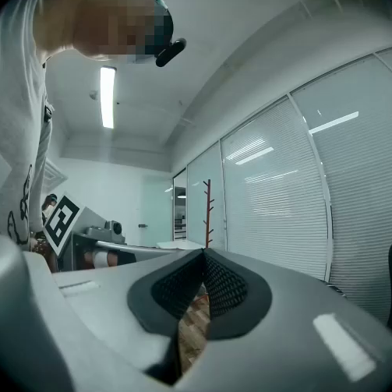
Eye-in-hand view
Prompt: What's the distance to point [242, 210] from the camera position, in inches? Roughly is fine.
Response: Roughly 52 inches.

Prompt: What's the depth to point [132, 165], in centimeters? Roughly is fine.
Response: Roughly 317 centimeters.

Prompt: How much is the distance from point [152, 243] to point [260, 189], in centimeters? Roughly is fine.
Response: Roughly 307 centimeters.

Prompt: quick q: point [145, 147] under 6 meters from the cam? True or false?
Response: True.

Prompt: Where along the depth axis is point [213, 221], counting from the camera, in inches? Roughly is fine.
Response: Roughly 70 inches.

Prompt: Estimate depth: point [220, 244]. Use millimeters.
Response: Roughly 1579 millimeters.

